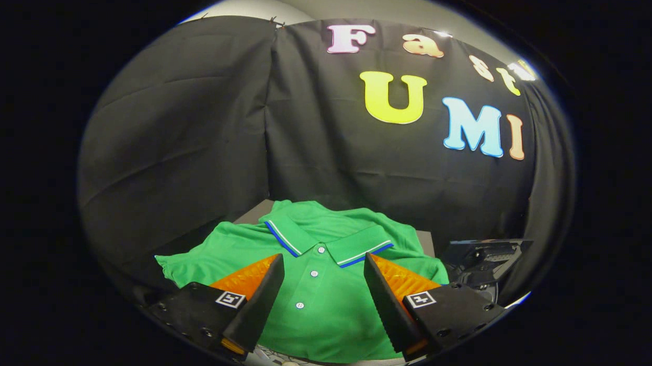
The surface at (386, 86) is how far from the camera?
a. 0.667m b. 0.376m c. 2.095m d. 1.182m

a

which one closer to camera, the surface at (369, 202) or the surface at (377, 113)?
a. the surface at (369, 202) b. the surface at (377, 113)

b

What distance is there between the surface at (386, 86) and the surface at (369, 202)?
a. 0.125m b. 0.221m c. 0.390m d. 0.688m

d

Work out how far the surface at (340, 228) is from the camera's viewpoint.
a. 0.579m b. 0.290m

b

At what distance from the camera does the surface at (463, 187) appear?
a. 0.393m b. 0.656m

b

How far is the surface at (332, 266) from me, looking through this camera?
a. 0.021m b. 0.198m c. 0.094m d. 0.045m

b

Measure how far the surface at (340, 228) and the surface at (463, 187) are from each other.
a. 0.522m b. 0.762m c. 0.357m d. 1.113m

b

Estimate how far from the lens the surface at (186, 231) is.
a. 0.120m b. 0.515m c. 0.249m d. 1.066m

b

